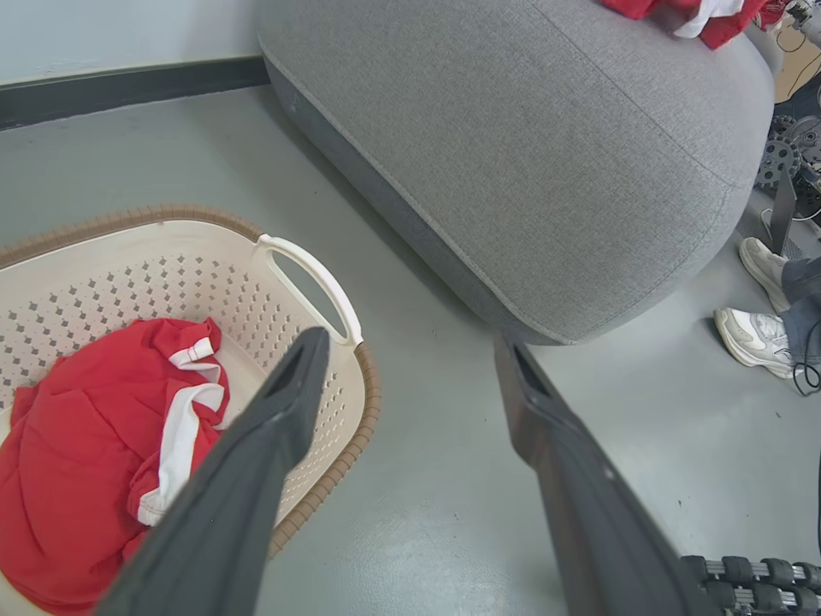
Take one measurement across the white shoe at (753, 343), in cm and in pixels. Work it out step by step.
Physical span: about 10.8 cm
Endpoints: (750, 365), (758, 314)
Apparent span = sqrt((758 - 750)^2 + (365 - 314)^2) = 52 px
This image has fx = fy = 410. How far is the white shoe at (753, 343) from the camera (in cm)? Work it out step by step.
Depth = focal length * physical span / apparent span = 410 * 10.8 / 52 = 85.2 cm
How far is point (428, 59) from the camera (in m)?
0.373
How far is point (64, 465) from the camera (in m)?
0.280
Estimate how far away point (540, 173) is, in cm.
36.4
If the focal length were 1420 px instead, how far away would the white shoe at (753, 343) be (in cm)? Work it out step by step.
Depth = focal length * physical span / apparent span = 1420 * 10.8 / 52 = 294.9 cm
